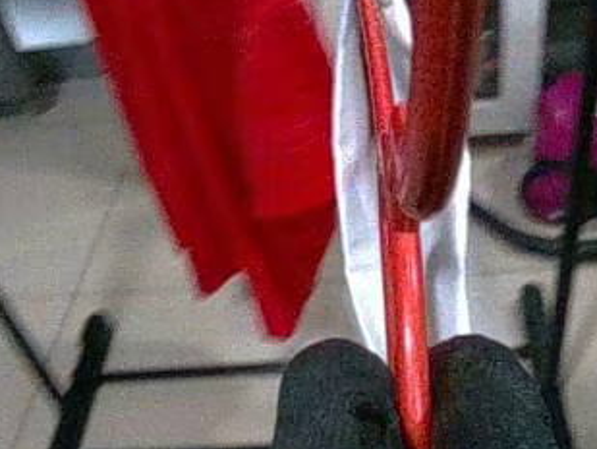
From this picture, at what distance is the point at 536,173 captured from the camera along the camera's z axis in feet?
3.68

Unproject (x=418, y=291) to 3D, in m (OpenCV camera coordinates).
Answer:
(0.014, 0.008, 0.089)

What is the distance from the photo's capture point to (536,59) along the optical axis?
1167 millimetres

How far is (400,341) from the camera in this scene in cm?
8.5

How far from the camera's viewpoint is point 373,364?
3.31 inches

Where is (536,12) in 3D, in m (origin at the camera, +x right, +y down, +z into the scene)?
(0.340, -0.299, 1.119)

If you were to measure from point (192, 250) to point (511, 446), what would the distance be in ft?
2.32

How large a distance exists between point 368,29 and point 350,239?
1.52 inches

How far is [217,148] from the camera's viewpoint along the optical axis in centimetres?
66.6

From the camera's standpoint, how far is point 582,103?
68.2 centimetres

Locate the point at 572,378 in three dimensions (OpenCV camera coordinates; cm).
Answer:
(34.6, 19.1, 94.3)

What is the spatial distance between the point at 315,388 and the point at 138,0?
1.914 feet

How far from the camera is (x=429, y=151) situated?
0.06 metres

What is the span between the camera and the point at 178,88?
65.2 centimetres

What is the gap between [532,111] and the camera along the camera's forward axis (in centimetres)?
123.1
